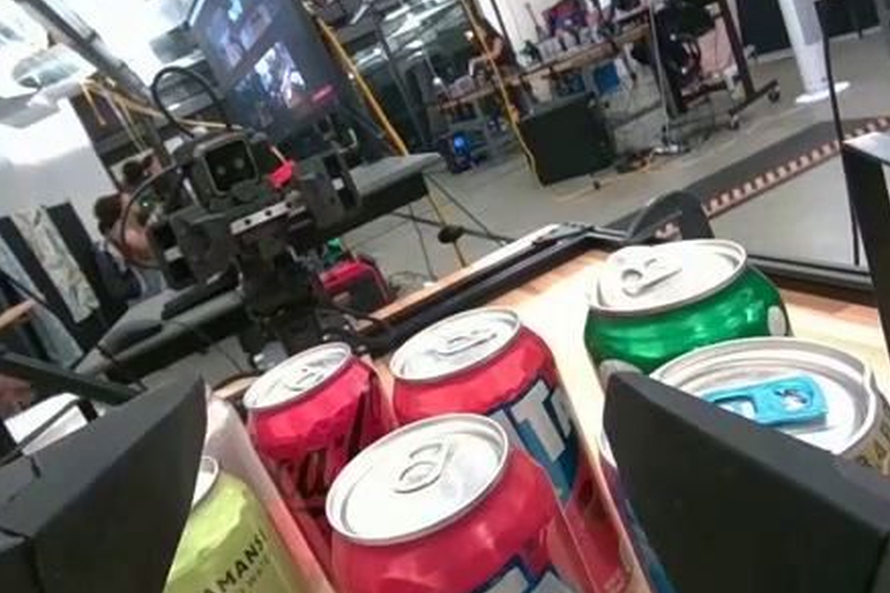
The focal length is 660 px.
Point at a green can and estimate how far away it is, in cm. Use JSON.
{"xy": [685, 298], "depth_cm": 20.5}
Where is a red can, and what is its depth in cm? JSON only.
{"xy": [459, 561], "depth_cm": 15.7}
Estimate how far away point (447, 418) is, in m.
0.202
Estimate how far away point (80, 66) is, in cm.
461.9
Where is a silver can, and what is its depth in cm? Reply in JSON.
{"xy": [779, 398], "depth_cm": 14.4}
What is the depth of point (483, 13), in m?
4.945
